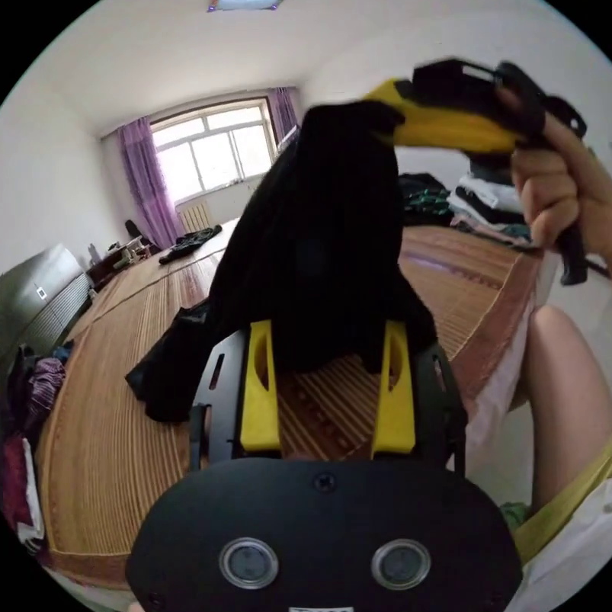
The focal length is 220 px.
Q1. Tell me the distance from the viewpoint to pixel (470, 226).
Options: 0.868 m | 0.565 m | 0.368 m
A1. 0.565 m

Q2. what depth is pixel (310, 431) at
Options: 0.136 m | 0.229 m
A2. 0.229 m

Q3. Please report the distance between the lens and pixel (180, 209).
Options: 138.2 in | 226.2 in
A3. 138.2 in

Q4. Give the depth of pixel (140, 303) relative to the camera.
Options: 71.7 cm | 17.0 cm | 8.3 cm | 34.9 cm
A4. 71.7 cm

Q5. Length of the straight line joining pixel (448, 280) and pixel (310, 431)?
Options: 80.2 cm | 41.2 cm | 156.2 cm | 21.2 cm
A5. 41.2 cm

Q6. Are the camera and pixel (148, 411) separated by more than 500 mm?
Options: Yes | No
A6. No

